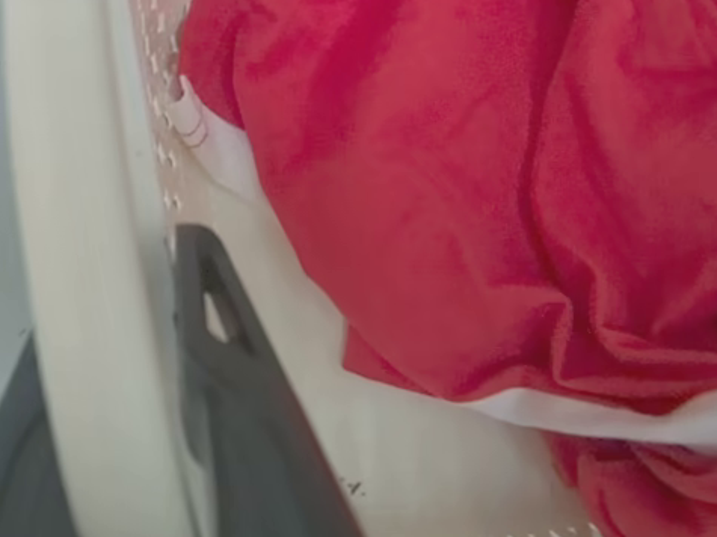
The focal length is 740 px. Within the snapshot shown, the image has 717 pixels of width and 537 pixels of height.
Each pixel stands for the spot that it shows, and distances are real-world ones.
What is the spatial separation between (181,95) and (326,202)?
0.156 ft

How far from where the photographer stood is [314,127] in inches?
7.68

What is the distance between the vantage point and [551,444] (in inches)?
8.56

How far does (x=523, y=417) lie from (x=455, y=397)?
0.02m

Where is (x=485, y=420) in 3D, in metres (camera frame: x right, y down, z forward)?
(0.032, 0.039, 0.221)

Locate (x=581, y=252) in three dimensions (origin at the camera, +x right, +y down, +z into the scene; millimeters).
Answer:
(52, -5, 197)

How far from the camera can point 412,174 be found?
0.643 ft

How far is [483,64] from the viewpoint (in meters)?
0.20

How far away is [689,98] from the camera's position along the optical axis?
0.19 meters

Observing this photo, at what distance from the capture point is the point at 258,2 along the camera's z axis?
0.589ft

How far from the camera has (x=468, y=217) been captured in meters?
0.20

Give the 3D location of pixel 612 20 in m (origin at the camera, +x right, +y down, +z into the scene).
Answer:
(0.061, -0.061, 0.190)

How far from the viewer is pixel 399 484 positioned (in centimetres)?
21.9

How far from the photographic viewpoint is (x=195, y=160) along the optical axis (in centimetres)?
19.6
